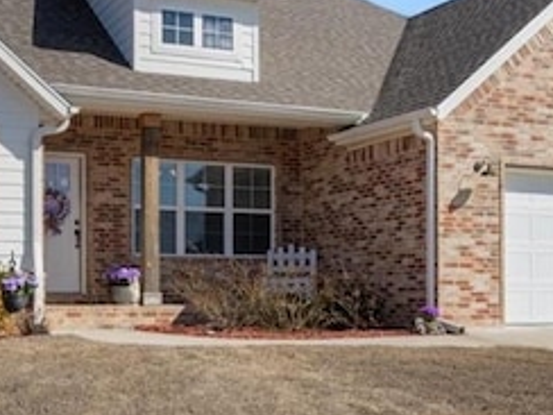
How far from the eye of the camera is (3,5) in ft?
56.9

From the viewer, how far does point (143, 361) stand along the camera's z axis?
10.1m

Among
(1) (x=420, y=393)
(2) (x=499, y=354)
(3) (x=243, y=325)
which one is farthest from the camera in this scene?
(3) (x=243, y=325)

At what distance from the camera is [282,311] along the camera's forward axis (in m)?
15.0

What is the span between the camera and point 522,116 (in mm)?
16218

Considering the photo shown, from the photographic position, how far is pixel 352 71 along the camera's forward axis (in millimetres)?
18867

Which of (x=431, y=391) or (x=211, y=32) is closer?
(x=431, y=391)

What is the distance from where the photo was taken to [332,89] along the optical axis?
59.1 ft

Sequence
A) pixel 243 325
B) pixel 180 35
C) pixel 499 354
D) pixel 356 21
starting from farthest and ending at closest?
pixel 356 21
pixel 180 35
pixel 243 325
pixel 499 354

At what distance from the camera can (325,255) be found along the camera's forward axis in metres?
18.0

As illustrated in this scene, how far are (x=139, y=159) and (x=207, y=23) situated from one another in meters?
2.49

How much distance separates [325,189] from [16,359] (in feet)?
28.4

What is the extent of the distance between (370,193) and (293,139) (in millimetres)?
2381

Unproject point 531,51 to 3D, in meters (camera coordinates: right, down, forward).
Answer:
(3.77, -2.30, 16.33)

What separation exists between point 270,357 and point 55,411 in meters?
3.22

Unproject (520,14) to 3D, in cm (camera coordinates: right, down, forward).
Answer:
(369, -290, 1674)

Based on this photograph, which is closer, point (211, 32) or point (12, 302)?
point (12, 302)

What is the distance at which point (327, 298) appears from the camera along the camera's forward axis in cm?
1581

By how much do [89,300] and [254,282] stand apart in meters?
2.59

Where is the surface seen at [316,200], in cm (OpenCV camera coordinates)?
(66, -11, 1827)

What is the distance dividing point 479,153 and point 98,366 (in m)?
7.80

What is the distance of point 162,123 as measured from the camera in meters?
17.2
